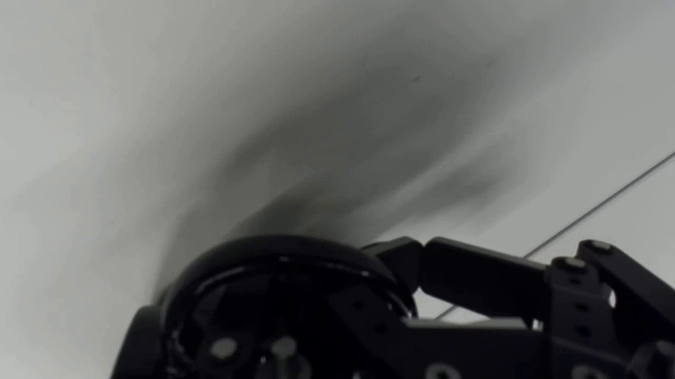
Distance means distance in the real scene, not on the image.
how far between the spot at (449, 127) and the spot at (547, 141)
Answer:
Approximately 51 mm
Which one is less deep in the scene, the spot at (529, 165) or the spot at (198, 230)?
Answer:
The spot at (198, 230)
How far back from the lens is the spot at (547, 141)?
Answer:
Approximately 180 mm
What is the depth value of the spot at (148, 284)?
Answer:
Approximately 158 mm
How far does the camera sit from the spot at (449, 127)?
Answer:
Approximately 166 mm
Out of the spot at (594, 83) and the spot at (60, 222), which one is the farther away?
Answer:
The spot at (594, 83)
